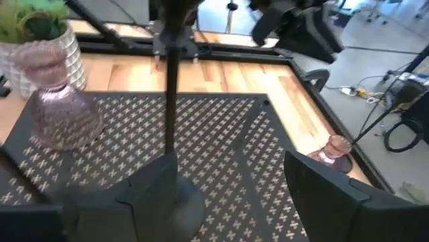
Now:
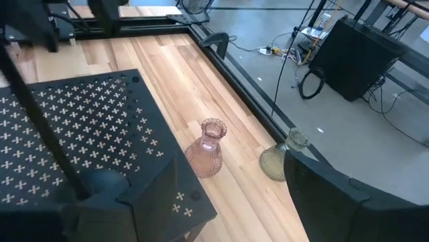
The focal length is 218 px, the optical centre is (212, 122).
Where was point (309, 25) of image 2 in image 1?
[407, 70]
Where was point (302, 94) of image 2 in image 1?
[388, 145]
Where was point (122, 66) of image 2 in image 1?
[232, 86]
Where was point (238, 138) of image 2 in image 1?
hidden
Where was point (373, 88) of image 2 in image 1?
out of view
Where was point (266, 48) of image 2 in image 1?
[350, 88]
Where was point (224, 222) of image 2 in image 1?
out of view
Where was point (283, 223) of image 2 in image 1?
out of view
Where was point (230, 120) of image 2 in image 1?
hidden
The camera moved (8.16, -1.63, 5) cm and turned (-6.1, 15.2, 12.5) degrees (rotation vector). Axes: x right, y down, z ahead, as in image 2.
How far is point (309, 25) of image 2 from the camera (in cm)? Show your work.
Same point in image 1: (407, 70)
Lens distortion: small
Without the rotation = (407, 70) rotated by (6.1, -15.2, -12.5) degrees = (311, 25)
Shift in x = 311 - 309 = 2 px, too small to triangulate
Depth by eye ≈ 288.7 cm
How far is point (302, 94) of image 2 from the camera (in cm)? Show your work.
Same point in image 1: (388, 145)
Lens distortion: small
Without the rotation = (388, 145) rotated by (6.1, -15.2, -12.5) degrees = (307, 93)
Shift in x = 307 - 302 = 5 px, too small to triangulate
Depth by eye ≈ 204.2 cm
